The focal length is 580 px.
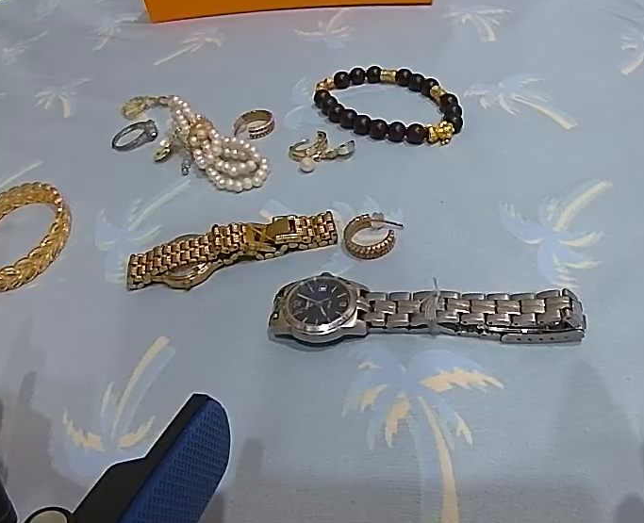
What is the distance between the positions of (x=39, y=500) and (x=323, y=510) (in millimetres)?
87

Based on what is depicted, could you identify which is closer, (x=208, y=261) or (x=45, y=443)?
(x=45, y=443)

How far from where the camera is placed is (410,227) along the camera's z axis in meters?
0.202

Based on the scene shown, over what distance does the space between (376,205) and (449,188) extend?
0.093 feet

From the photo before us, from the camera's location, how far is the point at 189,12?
1.246 ft

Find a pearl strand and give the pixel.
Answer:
[213,148]

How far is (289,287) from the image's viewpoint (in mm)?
182

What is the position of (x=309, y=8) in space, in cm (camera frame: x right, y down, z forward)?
(-1.4, -16.4, 36.0)

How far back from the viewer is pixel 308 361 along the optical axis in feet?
0.557

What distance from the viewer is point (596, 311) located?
16.3cm

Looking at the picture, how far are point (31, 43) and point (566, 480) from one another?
464 mm

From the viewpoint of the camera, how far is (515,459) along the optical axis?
0.137 metres

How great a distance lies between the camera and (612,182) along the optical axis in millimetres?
202

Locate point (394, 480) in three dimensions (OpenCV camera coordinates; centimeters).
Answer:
(1.6, 5.5, 14.0)

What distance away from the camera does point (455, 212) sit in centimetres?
20.4

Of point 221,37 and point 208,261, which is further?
point 221,37

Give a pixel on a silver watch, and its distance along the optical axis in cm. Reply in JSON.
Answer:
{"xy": [425, 315], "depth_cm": 16.8}

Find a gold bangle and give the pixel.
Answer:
(15,239)

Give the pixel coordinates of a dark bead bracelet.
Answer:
(388, 106)

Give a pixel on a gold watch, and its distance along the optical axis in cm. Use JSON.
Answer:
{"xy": [232, 249], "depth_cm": 19.8}

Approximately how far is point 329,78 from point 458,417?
0.611 ft

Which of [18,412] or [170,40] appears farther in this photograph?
[170,40]
